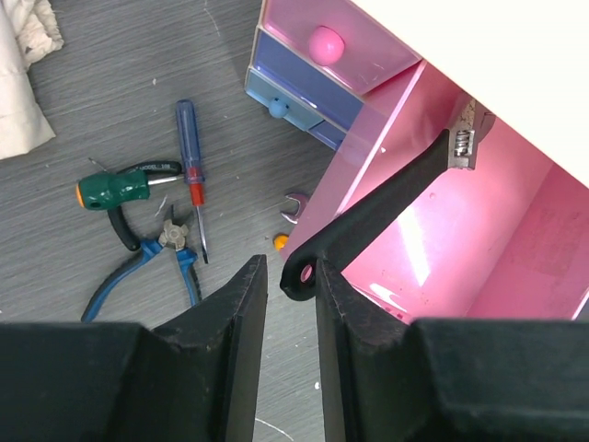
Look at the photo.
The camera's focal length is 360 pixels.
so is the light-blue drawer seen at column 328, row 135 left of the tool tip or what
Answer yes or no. no
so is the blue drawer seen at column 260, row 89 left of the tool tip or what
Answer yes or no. yes
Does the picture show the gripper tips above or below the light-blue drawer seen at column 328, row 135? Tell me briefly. In the picture, the gripper tips are below the light-blue drawer seen at column 328, row 135.
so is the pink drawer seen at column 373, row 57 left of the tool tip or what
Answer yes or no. no
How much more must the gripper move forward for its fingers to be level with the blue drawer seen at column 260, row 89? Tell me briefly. Around 9.0 inches forward.
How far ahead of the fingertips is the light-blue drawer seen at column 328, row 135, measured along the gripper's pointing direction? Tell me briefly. 8.7 inches or so.
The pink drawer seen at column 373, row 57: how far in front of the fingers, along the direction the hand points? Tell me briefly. Roughly 3.8 inches.
